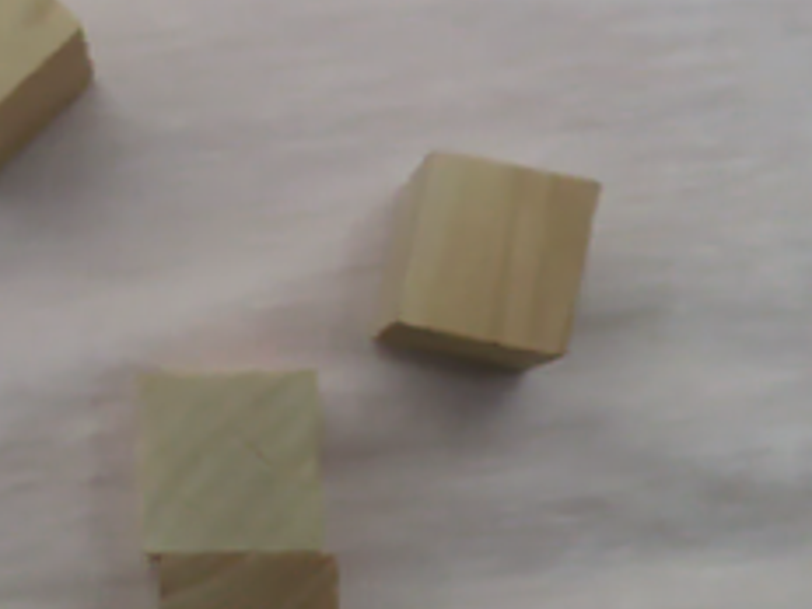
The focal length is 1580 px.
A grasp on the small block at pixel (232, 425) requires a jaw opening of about 2.9 cm.
